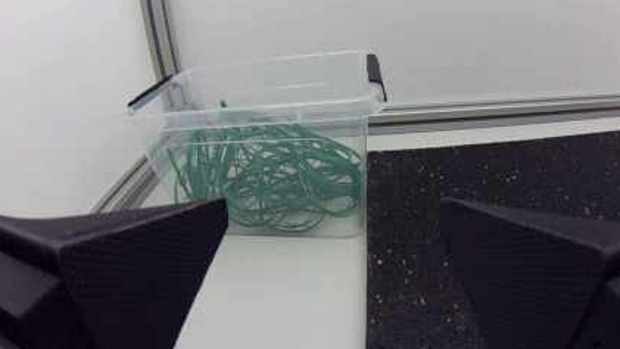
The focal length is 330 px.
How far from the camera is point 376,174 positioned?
0.46 m

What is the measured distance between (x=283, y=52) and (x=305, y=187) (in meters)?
0.33

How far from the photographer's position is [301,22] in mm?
541

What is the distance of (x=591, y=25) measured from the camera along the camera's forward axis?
0.44m

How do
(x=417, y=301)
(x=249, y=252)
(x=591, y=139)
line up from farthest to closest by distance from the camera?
(x=591, y=139), (x=249, y=252), (x=417, y=301)

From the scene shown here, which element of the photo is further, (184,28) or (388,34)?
(184,28)

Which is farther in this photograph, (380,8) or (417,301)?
(380,8)

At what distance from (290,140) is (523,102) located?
49.2cm

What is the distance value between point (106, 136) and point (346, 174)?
38.3cm

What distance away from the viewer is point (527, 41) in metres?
0.49

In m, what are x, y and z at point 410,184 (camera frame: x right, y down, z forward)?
(0.132, 0.016, 0.429)

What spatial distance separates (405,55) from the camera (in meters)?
0.55

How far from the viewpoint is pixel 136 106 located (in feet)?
1.16

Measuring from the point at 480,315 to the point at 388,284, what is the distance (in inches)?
9.10

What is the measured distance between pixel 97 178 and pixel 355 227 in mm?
381

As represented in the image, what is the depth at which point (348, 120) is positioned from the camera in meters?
0.28

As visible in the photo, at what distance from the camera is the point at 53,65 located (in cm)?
33.5

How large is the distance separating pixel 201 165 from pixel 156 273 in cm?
28.8

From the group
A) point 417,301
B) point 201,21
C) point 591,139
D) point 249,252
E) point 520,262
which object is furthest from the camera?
point 201,21

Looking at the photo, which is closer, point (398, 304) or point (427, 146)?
point (398, 304)

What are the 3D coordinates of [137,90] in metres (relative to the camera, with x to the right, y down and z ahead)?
(-0.311, -0.137, 0.527)

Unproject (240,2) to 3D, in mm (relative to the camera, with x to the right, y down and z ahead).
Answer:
(-130, -304, 533)

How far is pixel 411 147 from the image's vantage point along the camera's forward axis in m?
0.54
